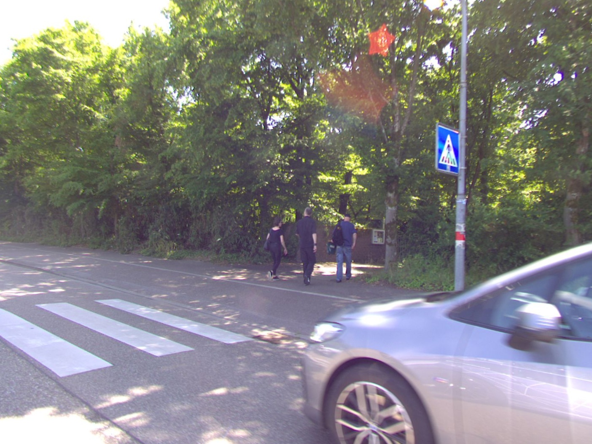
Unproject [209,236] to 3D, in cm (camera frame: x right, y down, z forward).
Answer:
(-373, 61, 1817)

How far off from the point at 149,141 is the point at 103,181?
12.5 ft

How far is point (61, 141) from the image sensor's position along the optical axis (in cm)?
2276

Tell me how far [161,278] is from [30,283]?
3.07 metres

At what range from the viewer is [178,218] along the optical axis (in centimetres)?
1875

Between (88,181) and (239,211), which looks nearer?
(239,211)

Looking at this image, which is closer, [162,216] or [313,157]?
[313,157]

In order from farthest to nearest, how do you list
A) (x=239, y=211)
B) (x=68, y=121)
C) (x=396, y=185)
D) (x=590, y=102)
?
(x=68, y=121) → (x=239, y=211) → (x=396, y=185) → (x=590, y=102)

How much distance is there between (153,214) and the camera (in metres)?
19.4

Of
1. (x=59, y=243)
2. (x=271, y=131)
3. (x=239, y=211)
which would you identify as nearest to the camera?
(x=271, y=131)

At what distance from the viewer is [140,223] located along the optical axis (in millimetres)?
20766

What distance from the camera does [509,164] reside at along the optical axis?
29.5ft

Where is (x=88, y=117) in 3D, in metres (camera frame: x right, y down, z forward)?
(-11.20, -5.53, 22.65)

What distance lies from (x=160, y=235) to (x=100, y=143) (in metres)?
6.42

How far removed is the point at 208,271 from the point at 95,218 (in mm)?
12282

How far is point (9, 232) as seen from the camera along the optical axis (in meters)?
28.6

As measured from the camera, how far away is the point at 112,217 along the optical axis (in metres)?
22.0

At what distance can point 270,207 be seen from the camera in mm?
16663

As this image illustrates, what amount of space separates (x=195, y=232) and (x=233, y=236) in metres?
2.71

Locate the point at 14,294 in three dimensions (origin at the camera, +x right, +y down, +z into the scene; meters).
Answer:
(-5.74, 1.44, 8.65)

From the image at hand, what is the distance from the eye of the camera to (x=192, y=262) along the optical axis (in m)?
15.3

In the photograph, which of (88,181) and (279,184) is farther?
(88,181)

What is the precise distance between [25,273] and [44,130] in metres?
12.8
